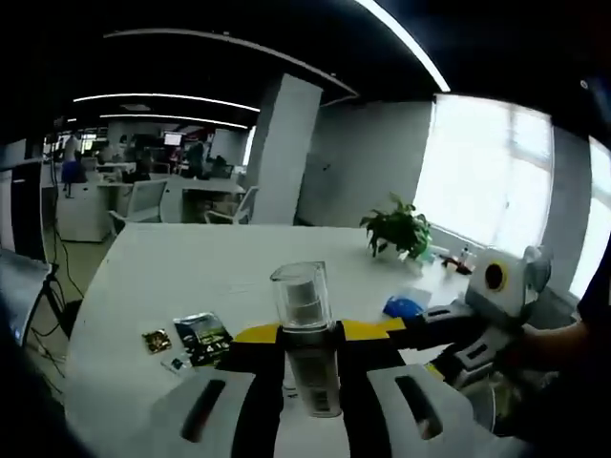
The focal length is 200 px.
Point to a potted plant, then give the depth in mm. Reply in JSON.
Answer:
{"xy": [398, 229], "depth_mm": 969}

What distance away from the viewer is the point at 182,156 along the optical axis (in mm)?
3603

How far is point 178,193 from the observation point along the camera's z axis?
194.2 cm

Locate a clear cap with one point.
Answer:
[302,296]

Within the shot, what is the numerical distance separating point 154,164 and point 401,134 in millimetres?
4761

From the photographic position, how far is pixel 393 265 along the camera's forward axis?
40.60 inches

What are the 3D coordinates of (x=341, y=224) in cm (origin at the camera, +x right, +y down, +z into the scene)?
(53.7, -6.8, 337.3)

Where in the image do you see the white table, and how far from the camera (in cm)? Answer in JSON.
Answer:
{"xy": [191, 266], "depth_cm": 61.5}

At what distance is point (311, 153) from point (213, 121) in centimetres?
305.4

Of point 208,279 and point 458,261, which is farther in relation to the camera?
point 458,261

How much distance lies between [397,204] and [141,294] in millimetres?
1221

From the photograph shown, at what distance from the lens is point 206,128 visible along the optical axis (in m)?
4.504

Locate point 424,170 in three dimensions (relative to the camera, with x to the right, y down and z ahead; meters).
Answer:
(1.509, -0.767, 2.263)

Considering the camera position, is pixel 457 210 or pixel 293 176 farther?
pixel 293 176

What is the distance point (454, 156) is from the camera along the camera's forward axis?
1892 mm

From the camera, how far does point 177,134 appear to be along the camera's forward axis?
12.778 ft

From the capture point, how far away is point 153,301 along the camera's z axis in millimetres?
397

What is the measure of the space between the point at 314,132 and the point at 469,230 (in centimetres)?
346.7

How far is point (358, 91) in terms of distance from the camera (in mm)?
2748

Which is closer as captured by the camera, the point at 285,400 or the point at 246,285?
the point at 285,400
